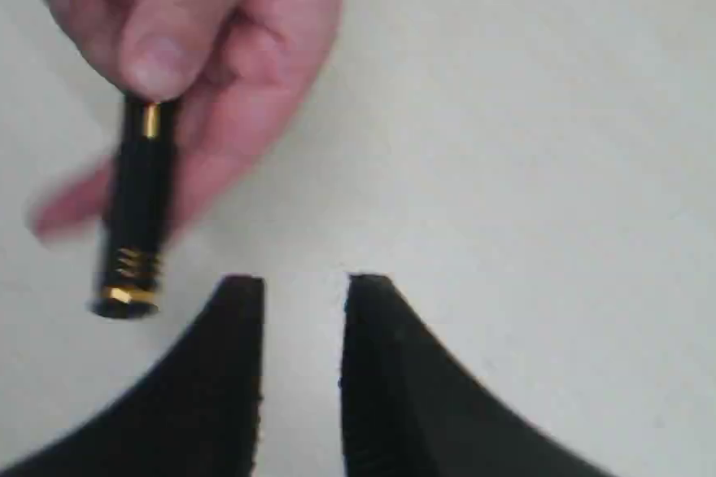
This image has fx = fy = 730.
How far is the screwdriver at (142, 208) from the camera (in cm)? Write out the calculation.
Real size ≈ 1.5 cm
Endpoints: (109, 204), (168, 212)
Size in pixels = sqrt((168 - 109)^2 + (212 - 204)^2) = 60 px
Distance from the camera = focal length * real size / size in pixels = 730 * 1.5 / 60 = 18.2 cm
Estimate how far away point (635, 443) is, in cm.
29.6
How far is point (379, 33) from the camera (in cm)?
35.8
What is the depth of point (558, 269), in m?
0.319
